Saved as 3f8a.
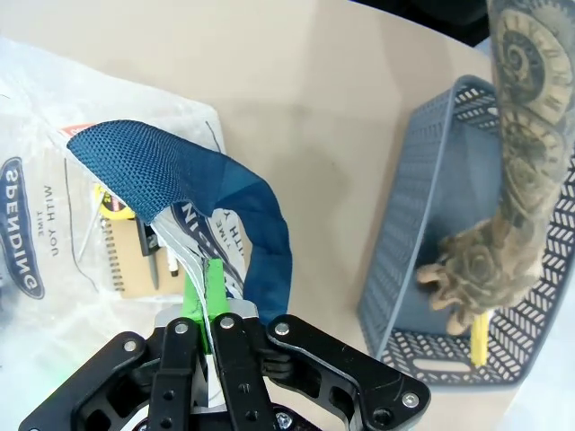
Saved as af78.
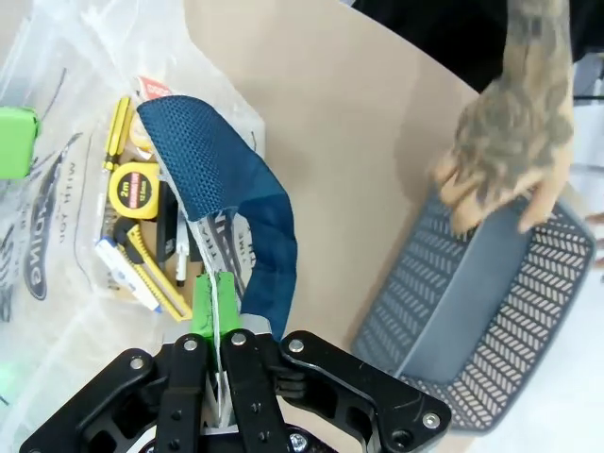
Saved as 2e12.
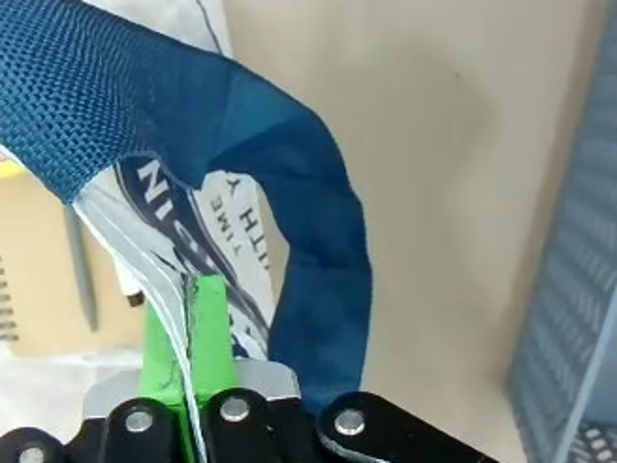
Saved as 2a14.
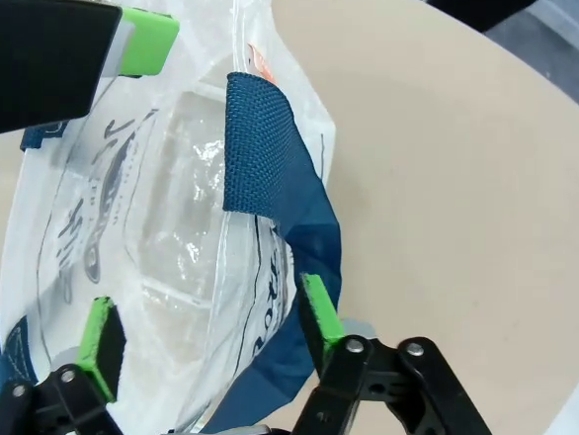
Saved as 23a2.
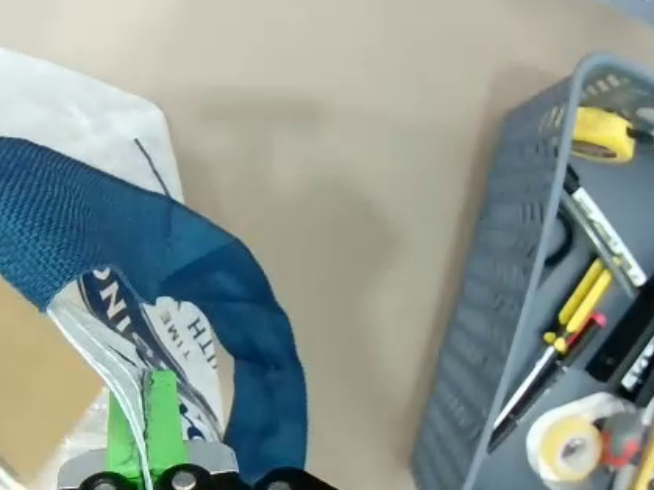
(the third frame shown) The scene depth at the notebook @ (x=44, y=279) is 28.9 centimeters.
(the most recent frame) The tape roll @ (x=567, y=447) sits 32.5 centimeters from the camera.
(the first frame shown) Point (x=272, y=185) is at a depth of 29.1 centimeters.
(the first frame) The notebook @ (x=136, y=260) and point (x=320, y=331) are 21.3 centimeters apart.
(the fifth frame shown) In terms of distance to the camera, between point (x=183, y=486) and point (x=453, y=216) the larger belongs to point (x=453, y=216).
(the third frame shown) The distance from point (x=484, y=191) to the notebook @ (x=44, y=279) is 20.1 centimeters.
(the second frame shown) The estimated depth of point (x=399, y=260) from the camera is 38.8 centimeters.
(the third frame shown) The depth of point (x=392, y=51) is 28.4 centimeters.
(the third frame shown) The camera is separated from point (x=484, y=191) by 29.9 centimeters.
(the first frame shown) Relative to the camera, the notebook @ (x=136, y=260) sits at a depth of 25.9 centimeters.
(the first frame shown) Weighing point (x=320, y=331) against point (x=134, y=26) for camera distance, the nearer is point (x=320, y=331).
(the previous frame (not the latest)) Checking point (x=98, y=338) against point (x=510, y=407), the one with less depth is point (x=98, y=338).
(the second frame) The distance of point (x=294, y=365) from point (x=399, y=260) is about 31.2 centimeters.
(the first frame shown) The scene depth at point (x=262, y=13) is 26.0 centimeters.
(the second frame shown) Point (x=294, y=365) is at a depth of 9.7 centimeters.
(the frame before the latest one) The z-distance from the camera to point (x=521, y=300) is 32.3 centimeters.
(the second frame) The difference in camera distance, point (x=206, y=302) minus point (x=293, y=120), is -26.4 centimeters.
